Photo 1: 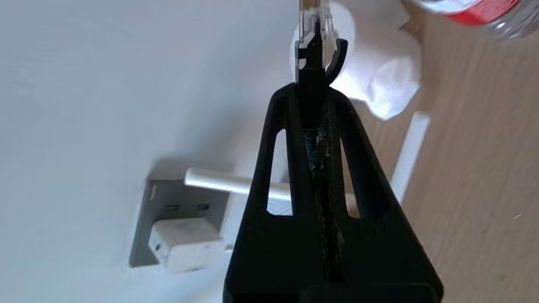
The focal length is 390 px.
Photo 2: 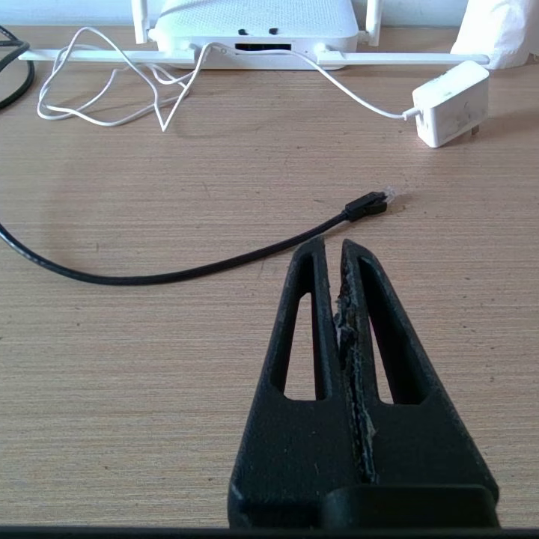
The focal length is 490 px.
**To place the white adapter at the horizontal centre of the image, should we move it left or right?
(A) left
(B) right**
A

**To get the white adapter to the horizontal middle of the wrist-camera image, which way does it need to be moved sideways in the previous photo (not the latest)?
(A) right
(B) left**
A

